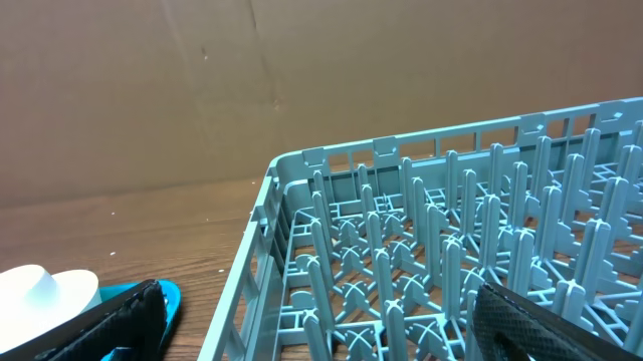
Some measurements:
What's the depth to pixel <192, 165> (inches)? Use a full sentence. In camera coordinates, pixel <192, 165> has a depth of 26.1 in.
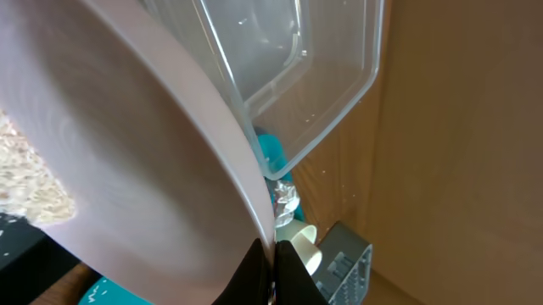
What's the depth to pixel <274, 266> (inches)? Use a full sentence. In camera coordinates, pixel <274, 266> has a depth of 3.2 in.
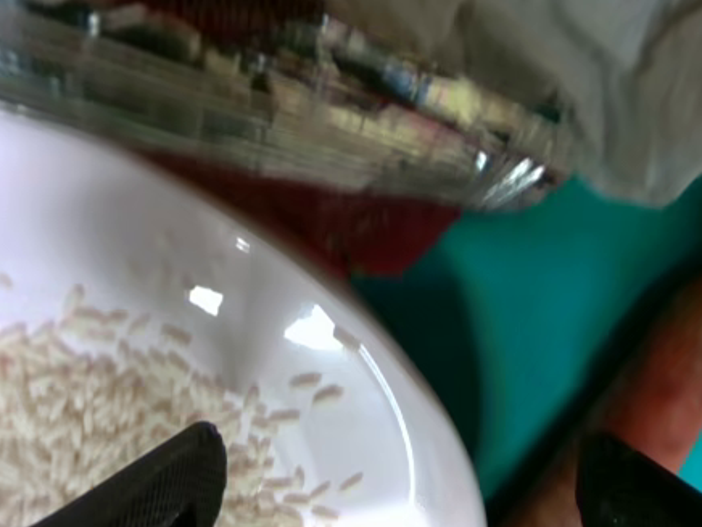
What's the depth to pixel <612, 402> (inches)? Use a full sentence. In camera coordinates, pixel <612, 402> has a depth of 3.8 in.
